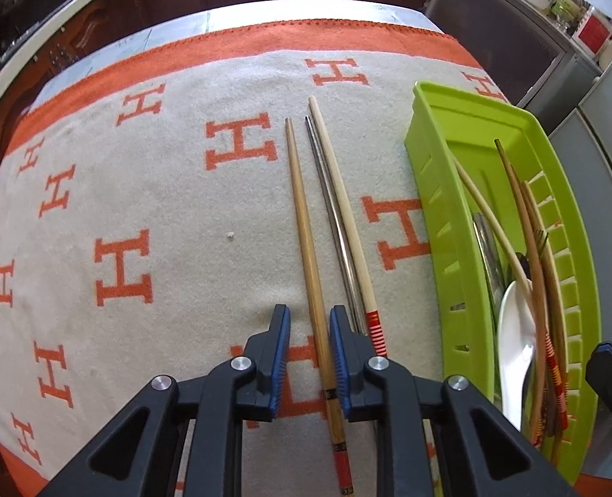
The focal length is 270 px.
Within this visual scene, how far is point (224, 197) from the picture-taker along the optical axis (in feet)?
0.482

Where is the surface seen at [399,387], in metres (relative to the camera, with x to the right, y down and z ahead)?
(0.027, 0.040, 0.066)

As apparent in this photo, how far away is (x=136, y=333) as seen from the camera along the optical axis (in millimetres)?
121

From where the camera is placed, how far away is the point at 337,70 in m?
0.187

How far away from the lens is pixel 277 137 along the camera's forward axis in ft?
0.530

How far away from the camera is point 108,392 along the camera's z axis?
0.108 metres

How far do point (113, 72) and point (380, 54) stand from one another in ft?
0.986

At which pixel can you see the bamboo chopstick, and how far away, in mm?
(305, 245), 137 mm

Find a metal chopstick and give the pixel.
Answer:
(329,203)

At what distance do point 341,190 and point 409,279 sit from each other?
0.203 feet

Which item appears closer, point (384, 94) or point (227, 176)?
point (227, 176)

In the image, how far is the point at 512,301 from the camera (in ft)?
0.384

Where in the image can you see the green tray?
(440, 211)

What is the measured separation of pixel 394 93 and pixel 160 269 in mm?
212

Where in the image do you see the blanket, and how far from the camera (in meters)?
[100,185], 0.148 meters

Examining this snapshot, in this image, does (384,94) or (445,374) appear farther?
(384,94)

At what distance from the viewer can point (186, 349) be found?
0.397 feet

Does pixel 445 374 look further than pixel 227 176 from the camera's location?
No

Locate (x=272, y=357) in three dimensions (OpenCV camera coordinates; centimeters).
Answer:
(-1.2, 3.8, 8.5)

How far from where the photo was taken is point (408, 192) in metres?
0.153

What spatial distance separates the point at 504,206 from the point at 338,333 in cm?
15.6
